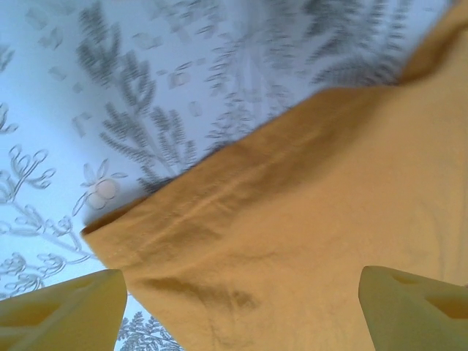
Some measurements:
### How far off is the yellow t-shirt at column 292, row 234 from the hand's fingertips (centimetres)? No need to be exact.
12 centimeters.

